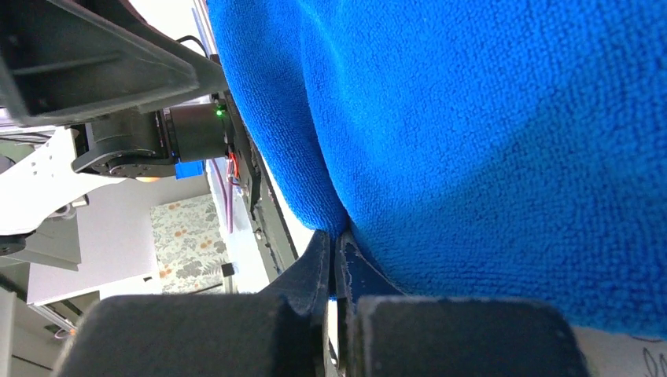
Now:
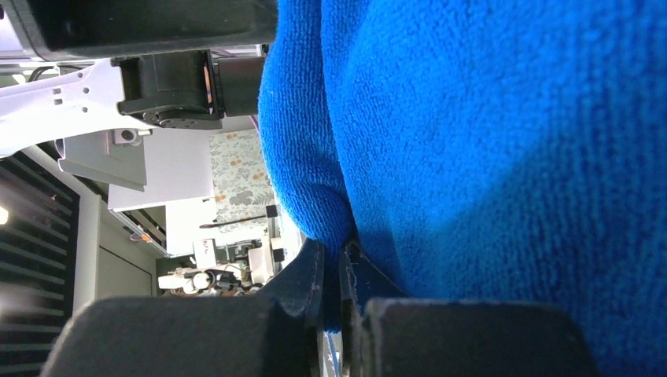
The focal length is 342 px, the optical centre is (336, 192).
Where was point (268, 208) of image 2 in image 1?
[224, 268]
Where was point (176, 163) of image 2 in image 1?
[113, 241]
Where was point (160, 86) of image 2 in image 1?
[113, 133]
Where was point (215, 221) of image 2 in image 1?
hidden
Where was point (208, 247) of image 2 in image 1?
hidden
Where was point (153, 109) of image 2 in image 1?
[102, 158]
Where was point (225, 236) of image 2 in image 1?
hidden
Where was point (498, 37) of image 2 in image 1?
out of view
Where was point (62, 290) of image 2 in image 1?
out of view
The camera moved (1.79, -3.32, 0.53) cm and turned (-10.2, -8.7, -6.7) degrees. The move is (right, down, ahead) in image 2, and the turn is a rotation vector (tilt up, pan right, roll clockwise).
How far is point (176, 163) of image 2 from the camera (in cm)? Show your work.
Match in image 1: (113, 241)
Lens distortion: small
Without the rotation = (113, 241) rotated by (10.2, 8.7, 6.7) degrees = (181, 157)
Shift in y = 157 − 163 = -6 px, too small to triangulate
Depth ≈ 217.7 cm
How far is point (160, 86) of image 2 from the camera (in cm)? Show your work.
Match in image 1: (113, 133)
Lens distortion: small
Without the rotation = (113, 133) rotated by (10.2, 8.7, 6.7) degrees = (183, 53)
Shift in y = 53 − 86 = -33 px
Pixels from centre = 53 − 192 = -139 px
Depth = (focal length × move down − pixels from centre × move ahead) ÷ shift = (342 × (-3.32) − (-139) × 0.53) ÷ (-33) = (-1135.44 − (-73.67)) ÷ (-33) = -1061.77 ÷ (-33) = 32.2 cm
